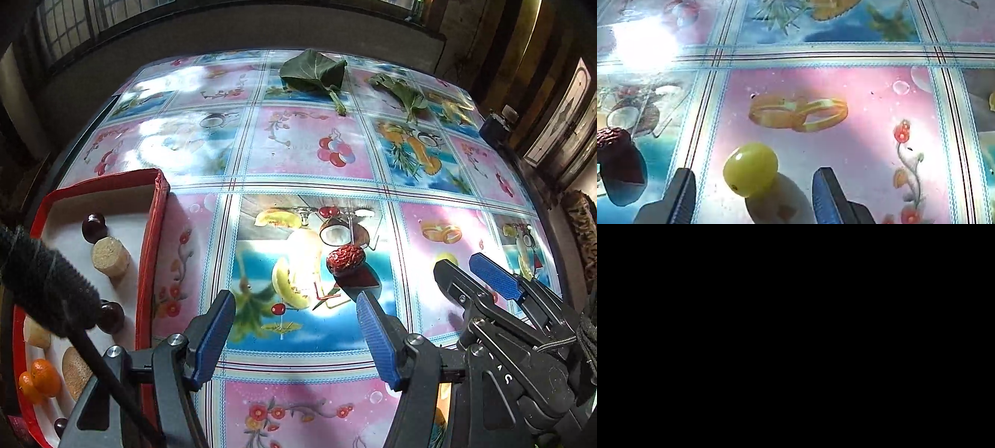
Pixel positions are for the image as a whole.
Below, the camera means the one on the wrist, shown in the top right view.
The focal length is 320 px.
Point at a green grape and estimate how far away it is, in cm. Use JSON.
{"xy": [751, 170], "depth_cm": 13.7}
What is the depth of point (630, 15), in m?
0.270
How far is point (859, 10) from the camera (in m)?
0.215
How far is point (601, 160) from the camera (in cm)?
16.6
